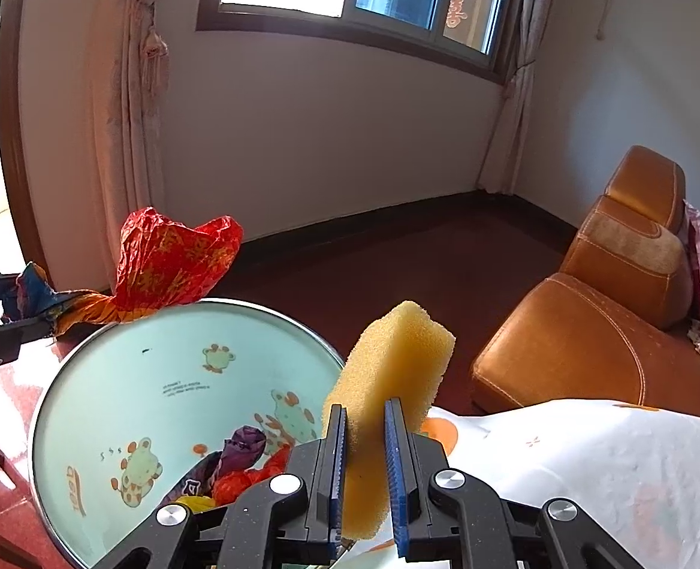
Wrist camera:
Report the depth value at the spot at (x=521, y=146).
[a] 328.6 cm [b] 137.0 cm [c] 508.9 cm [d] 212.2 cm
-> d
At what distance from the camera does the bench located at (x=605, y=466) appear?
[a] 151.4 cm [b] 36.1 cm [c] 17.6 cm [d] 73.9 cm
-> c
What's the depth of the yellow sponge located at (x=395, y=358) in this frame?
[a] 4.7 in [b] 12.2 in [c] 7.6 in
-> a
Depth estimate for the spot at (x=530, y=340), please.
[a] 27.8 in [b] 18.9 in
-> a
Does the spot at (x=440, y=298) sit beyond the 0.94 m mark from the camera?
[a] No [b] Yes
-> b
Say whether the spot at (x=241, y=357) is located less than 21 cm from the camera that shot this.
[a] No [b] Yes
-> a
